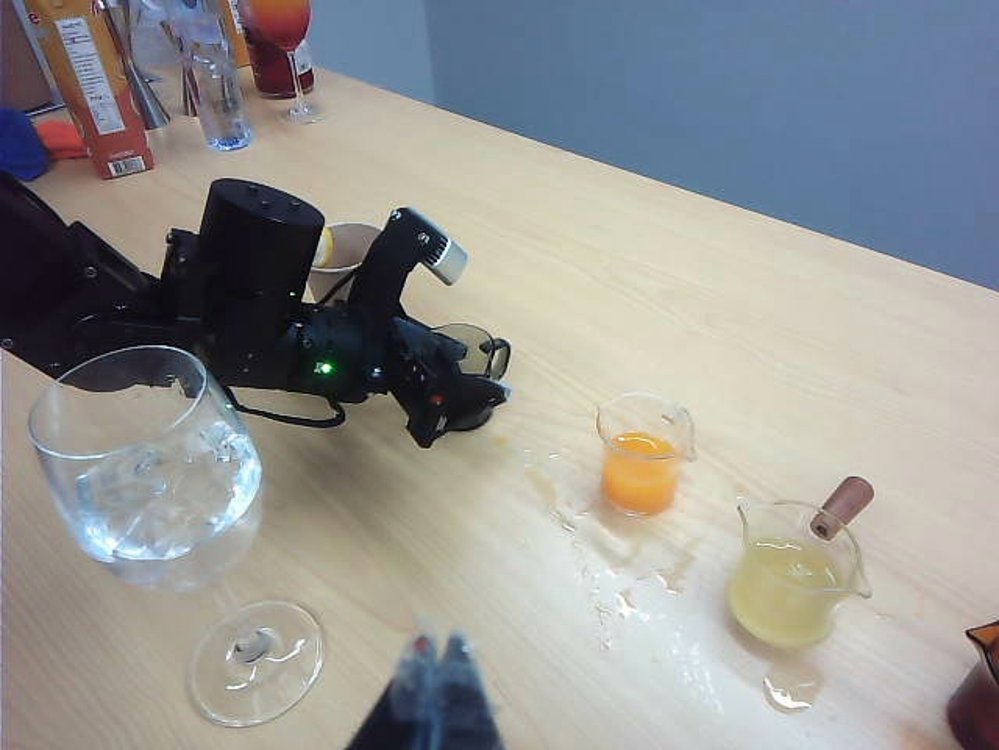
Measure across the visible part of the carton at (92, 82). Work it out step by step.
Actual size ≈ 7.1 cm
Edge pixels: (62, 95), (122, 71)
Size in the image = sqrt((122 - 62)^2 + (95 - 71)^2) = 65 px
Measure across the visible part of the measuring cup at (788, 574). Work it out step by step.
Actual size ≈ 7.9 cm
Edge pixels: (737, 568), (868, 585)
Size in the image = sqrt((868 - 737)^2 + (585 - 568)^2) = 132 px
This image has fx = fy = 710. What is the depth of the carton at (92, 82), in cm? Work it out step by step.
Distance = focal length * actual size / size in the image = 710 * 7.1 / 65 = 77.6 cm
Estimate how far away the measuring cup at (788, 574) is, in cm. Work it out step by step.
Distance = focal length * actual size / size in the image = 710 * 7.9 / 132 = 42.5 cm
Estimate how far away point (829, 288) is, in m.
0.661
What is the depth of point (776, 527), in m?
0.456
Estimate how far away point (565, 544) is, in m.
0.455
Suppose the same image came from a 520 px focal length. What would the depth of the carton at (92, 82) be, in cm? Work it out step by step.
Distance = focal length * actual size / size in the image = 520 * 7.1 / 65 = 56.8 cm
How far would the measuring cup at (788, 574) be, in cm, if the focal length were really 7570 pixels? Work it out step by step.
Distance = focal length * actual size / size in the image = 7570 * 7.9 / 132 = 453.1 cm
